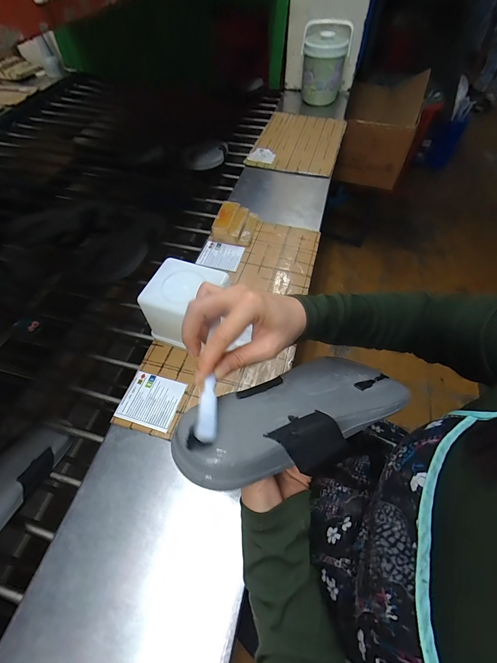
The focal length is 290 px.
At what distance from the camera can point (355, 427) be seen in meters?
0.276

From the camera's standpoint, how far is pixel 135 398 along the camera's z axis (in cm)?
44.3

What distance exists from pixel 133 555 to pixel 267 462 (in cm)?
25.4

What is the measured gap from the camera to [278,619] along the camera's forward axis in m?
0.225

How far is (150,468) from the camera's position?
394 mm

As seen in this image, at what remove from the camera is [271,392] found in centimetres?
28.3

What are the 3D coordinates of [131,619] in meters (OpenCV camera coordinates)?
(-0.125, 0.308, 0.315)

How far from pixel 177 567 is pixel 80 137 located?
52.60 inches

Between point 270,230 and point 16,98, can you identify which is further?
point 16,98

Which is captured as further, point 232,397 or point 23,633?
point 23,633

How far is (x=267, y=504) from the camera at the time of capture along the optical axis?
23.9cm

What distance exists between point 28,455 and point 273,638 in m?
0.390

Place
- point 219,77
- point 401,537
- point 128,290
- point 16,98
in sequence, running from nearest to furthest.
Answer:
1. point 401,537
2. point 128,290
3. point 219,77
4. point 16,98

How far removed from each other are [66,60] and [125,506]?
179.9 cm

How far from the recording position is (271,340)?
0.260 metres

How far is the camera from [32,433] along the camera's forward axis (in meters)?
0.458

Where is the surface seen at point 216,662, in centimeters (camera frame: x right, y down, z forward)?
(-3.3, 33.9, 30.1)

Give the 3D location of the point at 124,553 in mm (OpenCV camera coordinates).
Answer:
(-146, 260, 345)

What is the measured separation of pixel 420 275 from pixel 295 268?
1718 millimetres

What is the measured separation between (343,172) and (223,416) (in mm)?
1632

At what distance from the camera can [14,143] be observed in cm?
104.9

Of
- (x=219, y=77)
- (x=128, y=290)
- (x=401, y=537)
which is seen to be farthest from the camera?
(x=219, y=77)

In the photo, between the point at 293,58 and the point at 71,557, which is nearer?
the point at 71,557
